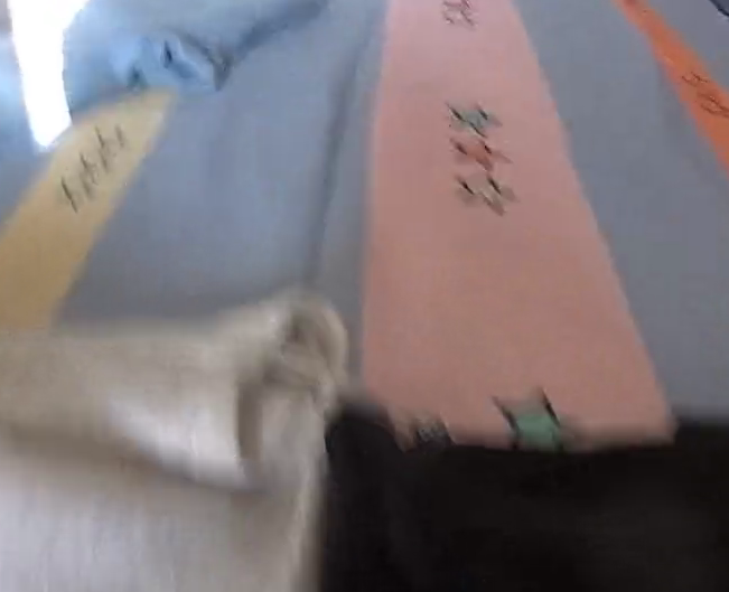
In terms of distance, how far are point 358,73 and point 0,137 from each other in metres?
0.253

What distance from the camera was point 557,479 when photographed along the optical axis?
0.851ft

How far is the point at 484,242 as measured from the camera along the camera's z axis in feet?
1.349

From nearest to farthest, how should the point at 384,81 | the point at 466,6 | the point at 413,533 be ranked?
the point at 413,533 < the point at 384,81 < the point at 466,6

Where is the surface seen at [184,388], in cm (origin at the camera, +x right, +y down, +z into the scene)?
(-5.5, 2.7, 25.1)

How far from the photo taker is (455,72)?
608 mm

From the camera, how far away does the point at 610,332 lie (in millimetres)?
359

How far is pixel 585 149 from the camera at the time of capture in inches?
20.19

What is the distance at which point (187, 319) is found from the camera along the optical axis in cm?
35.5

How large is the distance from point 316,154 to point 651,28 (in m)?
0.456

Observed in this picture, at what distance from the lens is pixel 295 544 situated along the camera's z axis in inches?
9.15

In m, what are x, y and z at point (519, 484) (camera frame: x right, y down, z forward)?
(0.048, 0.059, 0.255)

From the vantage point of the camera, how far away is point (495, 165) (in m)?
0.484

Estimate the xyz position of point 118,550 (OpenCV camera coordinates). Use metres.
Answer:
(-0.064, 0.063, 0.201)

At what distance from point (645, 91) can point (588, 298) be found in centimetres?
30.3

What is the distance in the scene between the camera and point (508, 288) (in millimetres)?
381

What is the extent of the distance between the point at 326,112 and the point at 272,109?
35 millimetres

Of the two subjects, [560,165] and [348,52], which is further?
[348,52]

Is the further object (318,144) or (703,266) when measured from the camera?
(318,144)

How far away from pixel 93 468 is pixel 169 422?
1.20 inches

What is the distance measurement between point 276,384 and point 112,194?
0.222 meters

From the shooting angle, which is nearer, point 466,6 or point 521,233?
point 521,233

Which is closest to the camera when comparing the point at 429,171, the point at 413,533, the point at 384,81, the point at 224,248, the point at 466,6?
the point at 413,533
